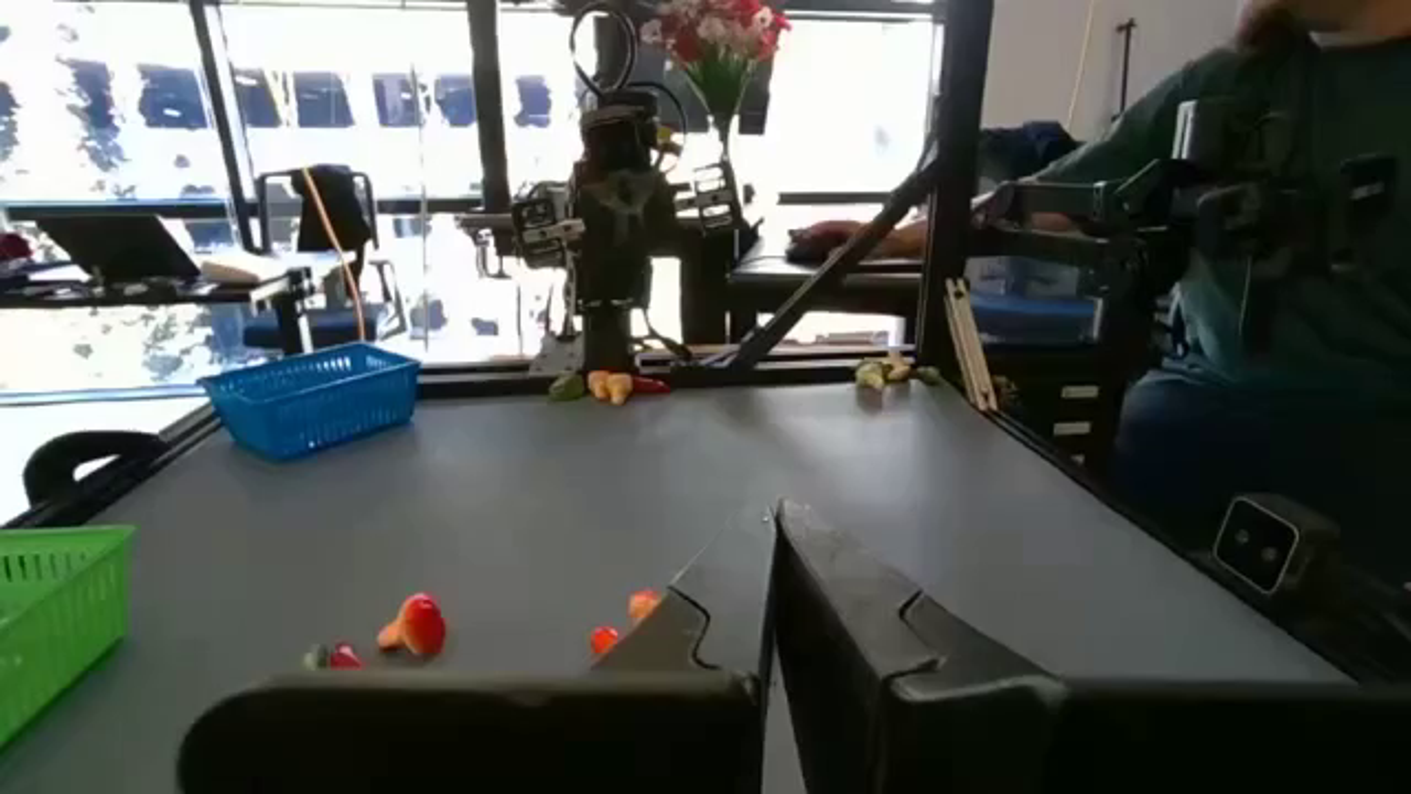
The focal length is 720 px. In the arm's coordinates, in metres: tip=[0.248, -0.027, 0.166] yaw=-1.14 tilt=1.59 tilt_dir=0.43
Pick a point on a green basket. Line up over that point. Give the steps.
Green basket: pixel (67, 638)
Going straight down, the gripper lands: below the picture
Error right in the picture ~ -0.310 m
Error up in the picture ~ 0.175 m
Picture right, in the arm's axes = (cos(yaw), sin(yaw)) = (cos(-1.14), sin(-1.14)) = (0.418, -0.909)
Picture up, in the arm's axes = (-sin(yaw), cos(yaw)) = (0.909, 0.418)
Move = error right * picture right + error up * picture up = -0.310 * (0.418, -0.909) + 0.175 * (0.909, 0.418) = (0.029, 0.355) m
Goal = tip + move = (0.248, -0.027) + (0.029, 0.355) = (0.277, 0.328) m
Distance to move = sqrt(0.029**2 + 0.355**2) = 0.356 m
Already lined up (within 0.02 m)? 0.356 >= 0.02, so no
